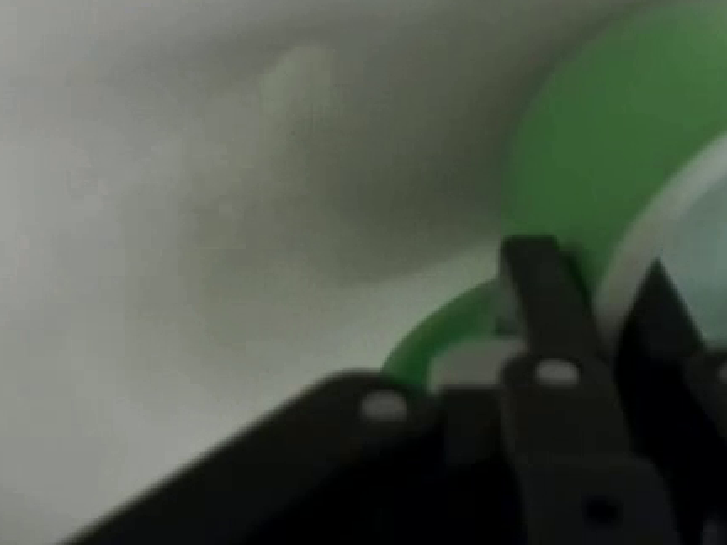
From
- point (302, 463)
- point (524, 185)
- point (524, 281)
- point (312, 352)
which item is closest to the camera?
point (302, 463)

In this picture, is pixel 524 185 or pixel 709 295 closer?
pixel 524 185

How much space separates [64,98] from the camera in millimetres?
203

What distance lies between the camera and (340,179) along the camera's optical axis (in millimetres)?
217

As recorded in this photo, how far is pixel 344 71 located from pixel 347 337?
0.164 feet

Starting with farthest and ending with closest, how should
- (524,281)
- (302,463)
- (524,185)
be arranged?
(524,185) → (524,281) → (302,463)

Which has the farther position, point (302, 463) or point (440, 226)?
point (440, 226)

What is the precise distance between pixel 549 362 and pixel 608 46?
91mm

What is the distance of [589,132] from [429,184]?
0.041 metres

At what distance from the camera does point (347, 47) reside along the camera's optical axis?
0.684 feet

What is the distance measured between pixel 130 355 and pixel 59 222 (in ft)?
0.092

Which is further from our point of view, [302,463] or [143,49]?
[143,49]

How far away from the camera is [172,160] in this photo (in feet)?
0.692

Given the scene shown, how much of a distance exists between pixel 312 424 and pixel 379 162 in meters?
0.105

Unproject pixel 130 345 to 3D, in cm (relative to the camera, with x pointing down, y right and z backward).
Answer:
(1.3, -4.2, -22.2)

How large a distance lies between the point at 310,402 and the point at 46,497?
0.385ft

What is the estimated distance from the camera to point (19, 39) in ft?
0.651

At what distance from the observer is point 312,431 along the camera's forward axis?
0.117 m

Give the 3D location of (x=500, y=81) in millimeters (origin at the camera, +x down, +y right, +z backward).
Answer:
(-34, 24, -214)

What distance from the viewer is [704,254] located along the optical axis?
23.9cm

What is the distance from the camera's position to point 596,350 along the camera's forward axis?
135 mm

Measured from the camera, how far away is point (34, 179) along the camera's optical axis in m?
0.207

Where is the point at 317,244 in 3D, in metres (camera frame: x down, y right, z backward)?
(-0.005, -0.008, -0.221)
